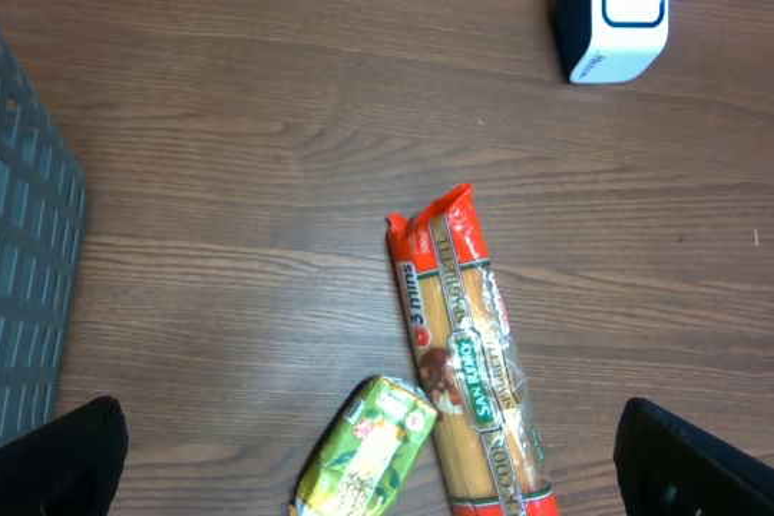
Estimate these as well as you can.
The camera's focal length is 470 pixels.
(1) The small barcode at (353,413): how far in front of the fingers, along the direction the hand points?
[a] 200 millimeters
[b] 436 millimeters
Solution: [a]
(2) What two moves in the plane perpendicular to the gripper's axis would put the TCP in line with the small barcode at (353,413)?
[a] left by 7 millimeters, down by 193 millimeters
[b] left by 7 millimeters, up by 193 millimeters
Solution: [a]
